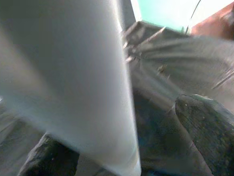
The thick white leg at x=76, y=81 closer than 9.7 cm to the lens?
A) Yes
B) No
A

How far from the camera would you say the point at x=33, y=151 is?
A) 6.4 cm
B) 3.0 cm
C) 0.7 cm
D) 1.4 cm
A

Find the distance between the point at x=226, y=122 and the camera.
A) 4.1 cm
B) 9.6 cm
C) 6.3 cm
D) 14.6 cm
C

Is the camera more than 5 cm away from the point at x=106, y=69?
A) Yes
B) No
A

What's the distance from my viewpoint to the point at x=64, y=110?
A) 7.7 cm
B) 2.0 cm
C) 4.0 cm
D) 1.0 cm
A

